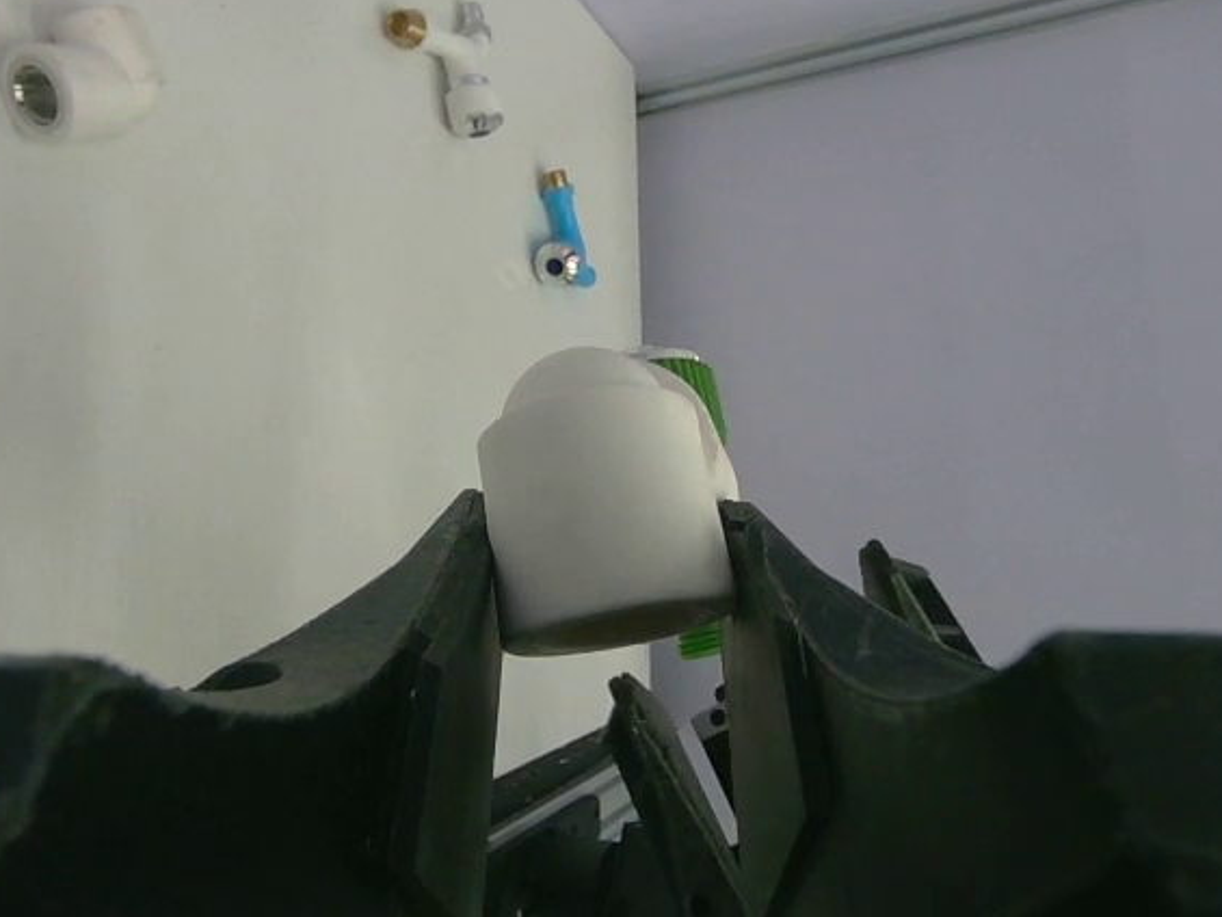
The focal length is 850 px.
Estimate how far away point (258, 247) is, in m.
0.44
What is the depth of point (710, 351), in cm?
94.9
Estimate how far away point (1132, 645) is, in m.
0.04
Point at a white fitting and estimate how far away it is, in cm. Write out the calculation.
Position in the image: (78, 87)
Endpoints: (6, 107), (152, 53)
Span in the image = √((152 − 6)² + (107 − 53)²) = 156 px
True span ≈ 5.8 cm
Depth = focal length × true span / span in the image = 850 × 5.8 / 156 = 31.6 cm
